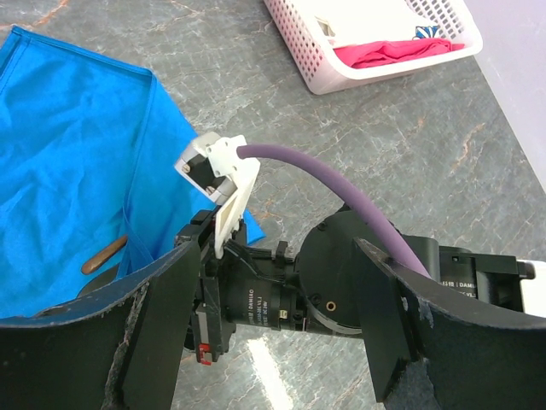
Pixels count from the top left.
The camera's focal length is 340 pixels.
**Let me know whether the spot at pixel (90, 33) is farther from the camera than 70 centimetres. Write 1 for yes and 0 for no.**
0

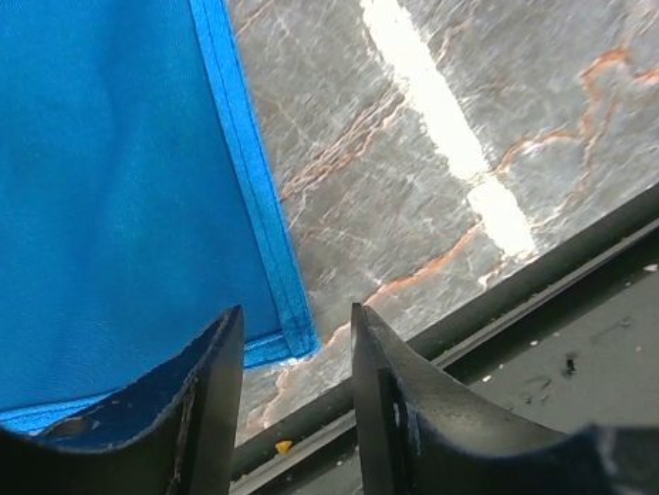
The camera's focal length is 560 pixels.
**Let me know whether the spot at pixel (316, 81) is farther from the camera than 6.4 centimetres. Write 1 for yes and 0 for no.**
1

